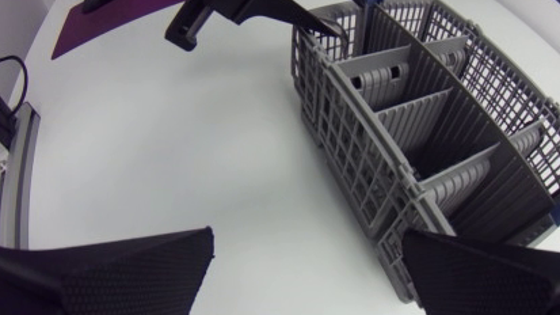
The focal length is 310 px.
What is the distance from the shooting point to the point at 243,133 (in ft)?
1.019

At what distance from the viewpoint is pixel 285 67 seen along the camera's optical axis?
1.194 feet

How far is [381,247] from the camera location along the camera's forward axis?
21.2cm

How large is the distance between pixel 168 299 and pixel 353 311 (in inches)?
7.07

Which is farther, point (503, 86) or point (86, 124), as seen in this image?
point (86, 124)

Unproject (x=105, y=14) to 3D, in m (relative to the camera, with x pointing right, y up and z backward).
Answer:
(-0.367, 0.289, -0.511)

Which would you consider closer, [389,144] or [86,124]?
[389,144]

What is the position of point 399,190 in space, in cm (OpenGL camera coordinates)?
(6.2, -1.7, -15.2)

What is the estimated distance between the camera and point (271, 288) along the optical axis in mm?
226

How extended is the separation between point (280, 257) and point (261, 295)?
35 millimetres

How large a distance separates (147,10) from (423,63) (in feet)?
1.641

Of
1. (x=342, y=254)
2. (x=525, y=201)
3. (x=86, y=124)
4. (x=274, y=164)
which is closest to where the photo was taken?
(x=525, y=201)

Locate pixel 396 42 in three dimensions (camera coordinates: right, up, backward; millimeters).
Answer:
(91, 92, -222)

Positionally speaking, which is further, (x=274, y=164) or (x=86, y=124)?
(x=86, y=124)

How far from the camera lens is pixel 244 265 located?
238 millimetres

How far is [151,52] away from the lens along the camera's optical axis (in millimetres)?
410

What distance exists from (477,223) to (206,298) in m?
0.217

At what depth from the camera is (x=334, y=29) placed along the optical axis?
212 mm

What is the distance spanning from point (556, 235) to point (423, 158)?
184mm

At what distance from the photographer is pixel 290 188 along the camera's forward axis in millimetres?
274

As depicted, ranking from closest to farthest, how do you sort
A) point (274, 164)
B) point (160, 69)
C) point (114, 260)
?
1. point (114, 260)
2. point (274, 164)
3. point (160, 69)

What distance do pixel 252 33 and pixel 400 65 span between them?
25.6cm

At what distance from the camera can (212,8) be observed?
0.162m
